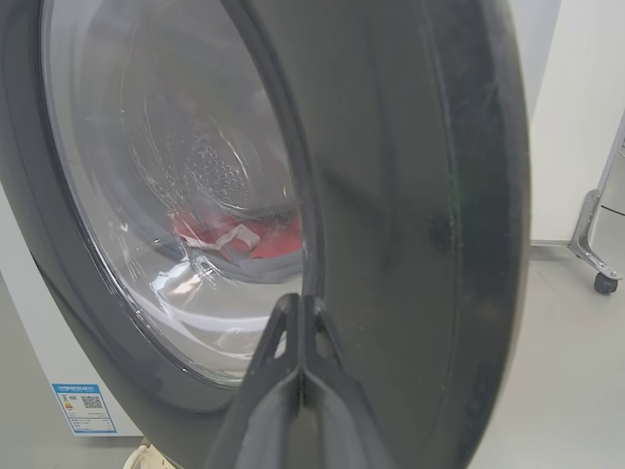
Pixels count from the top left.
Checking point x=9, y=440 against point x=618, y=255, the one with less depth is point x=9, y=440.
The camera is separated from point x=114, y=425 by 53.8 centimetres.
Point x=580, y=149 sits 105.0 centimetres from the camera.
